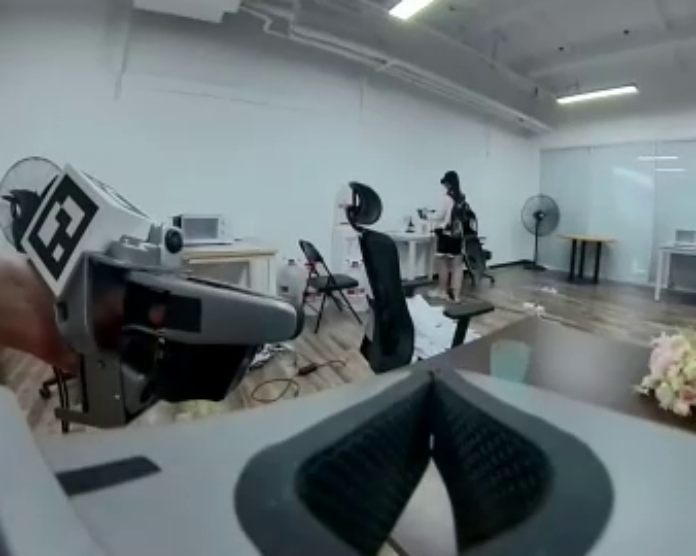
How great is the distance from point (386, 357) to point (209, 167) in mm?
2674

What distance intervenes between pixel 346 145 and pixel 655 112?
488.4cm

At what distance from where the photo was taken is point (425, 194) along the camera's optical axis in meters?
4.161

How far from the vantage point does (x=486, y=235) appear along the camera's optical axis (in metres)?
4.821

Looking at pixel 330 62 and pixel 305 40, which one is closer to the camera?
pixel 305 40

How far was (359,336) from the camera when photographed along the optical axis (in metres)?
2.783

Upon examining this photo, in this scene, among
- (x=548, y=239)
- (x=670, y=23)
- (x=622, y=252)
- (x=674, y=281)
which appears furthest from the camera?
(x=548, y=239)

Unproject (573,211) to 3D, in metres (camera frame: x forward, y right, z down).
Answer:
(4.392, 3.919, -1.080)

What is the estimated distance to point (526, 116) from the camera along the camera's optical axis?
404.8 centimetres

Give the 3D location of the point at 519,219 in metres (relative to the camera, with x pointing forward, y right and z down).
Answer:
(5.102, 3.185, -1.039)

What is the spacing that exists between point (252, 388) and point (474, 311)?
1.469 metres

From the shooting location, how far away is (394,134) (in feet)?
12.401

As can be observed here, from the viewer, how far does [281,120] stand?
10.497 feet

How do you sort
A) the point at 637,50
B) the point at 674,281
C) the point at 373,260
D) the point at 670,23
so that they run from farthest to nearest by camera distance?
the point at 674,281
the point at 637,50
the point at 670,23
the point at 373,260

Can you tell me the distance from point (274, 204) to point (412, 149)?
199.8 cm

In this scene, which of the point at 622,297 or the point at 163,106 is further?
the point at 622,297

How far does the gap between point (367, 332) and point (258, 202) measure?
2290 mm

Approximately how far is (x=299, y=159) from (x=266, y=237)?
36.89 inches

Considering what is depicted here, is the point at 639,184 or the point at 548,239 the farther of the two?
the point at 548,239

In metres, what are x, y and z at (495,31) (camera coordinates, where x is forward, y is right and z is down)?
(3.179, 1.928, -3.496)

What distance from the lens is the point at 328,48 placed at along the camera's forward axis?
276.6 centimetres

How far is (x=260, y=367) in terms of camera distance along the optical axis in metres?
2.262

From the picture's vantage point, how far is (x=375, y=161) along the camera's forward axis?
3763mm
